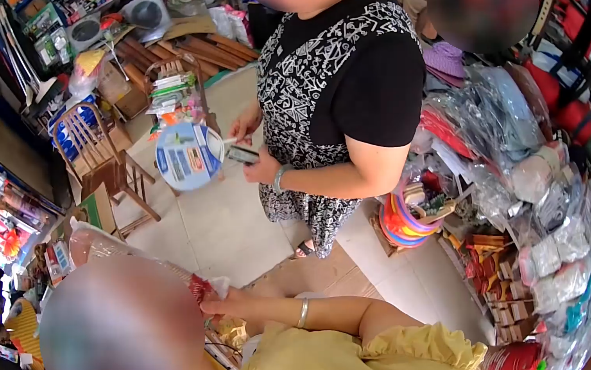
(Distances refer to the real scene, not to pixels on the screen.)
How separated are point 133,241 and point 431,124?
1920mm

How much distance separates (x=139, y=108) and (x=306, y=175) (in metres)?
2.262

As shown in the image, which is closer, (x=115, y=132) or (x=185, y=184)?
(x=185, y=184)

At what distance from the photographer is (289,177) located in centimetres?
53.9

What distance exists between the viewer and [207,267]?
4.519ft

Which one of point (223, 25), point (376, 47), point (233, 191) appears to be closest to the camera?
point (376, 47)

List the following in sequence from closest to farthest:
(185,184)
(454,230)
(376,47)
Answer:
(376,47), (185,184), (454,230)

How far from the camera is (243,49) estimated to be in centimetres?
220.8

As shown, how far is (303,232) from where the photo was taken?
1.431 metres

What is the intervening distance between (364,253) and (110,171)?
168.4 cm

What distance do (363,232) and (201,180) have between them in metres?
1.117

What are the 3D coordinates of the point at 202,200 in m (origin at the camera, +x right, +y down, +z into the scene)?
(-0.651, 0.108, 1.594)

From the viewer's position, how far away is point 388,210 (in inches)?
49.31

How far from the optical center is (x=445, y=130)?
87.6 cm

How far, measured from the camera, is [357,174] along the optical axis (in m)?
0.457

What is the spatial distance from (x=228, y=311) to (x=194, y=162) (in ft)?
1.422

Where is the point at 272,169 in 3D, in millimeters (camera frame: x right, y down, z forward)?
(-54, -36, 554)

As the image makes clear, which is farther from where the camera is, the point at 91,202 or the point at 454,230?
the point at 454,230

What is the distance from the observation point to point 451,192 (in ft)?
3.561

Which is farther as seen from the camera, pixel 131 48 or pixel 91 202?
pixel 131 48

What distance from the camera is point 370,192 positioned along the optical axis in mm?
468

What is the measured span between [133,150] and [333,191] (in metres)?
2.009

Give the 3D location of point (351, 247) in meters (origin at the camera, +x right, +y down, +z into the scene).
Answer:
(0.340, 0.376, 1.390)
